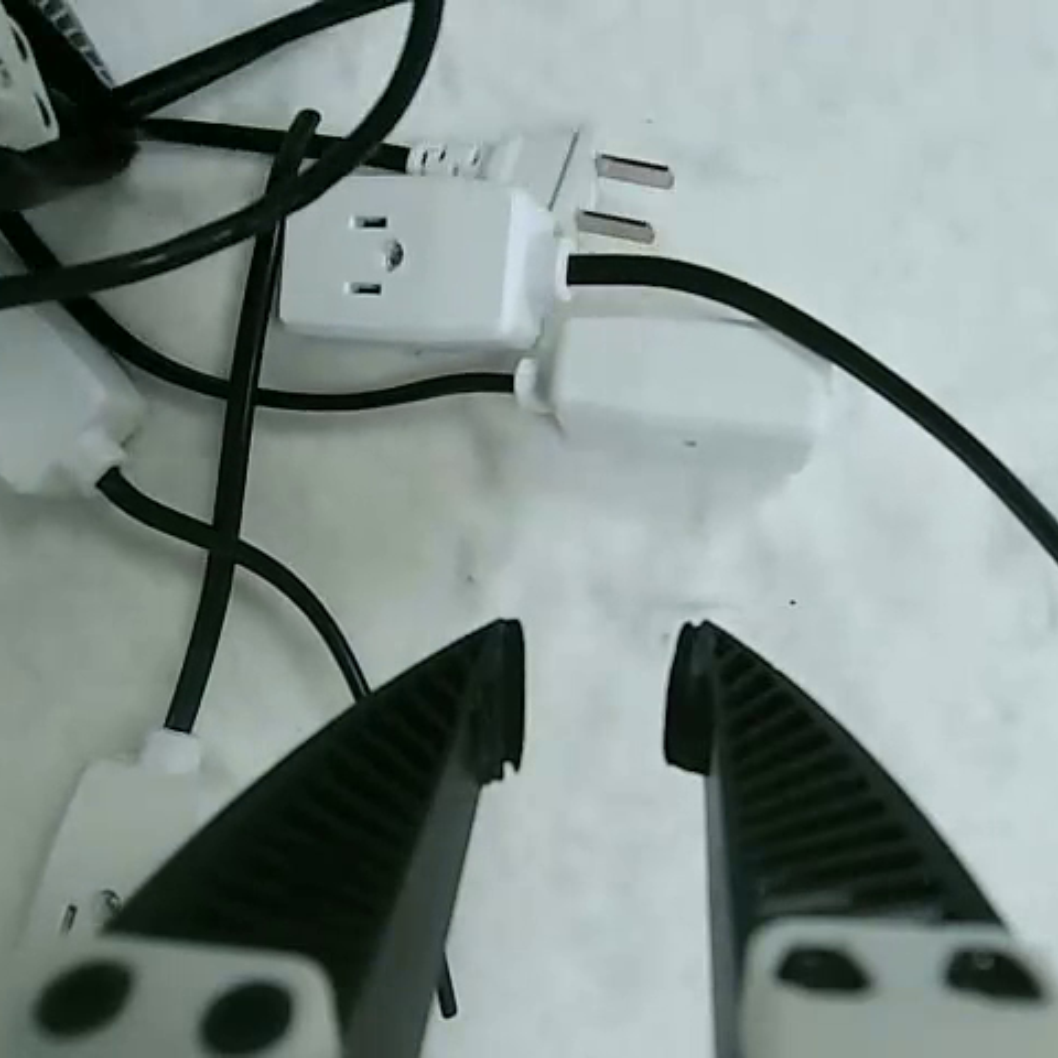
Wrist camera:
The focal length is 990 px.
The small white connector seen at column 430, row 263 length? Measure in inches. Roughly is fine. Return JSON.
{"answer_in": 2}

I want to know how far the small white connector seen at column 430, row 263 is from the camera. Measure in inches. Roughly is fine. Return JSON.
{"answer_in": 7}

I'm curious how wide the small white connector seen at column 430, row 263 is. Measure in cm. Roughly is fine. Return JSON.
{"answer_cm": 3}

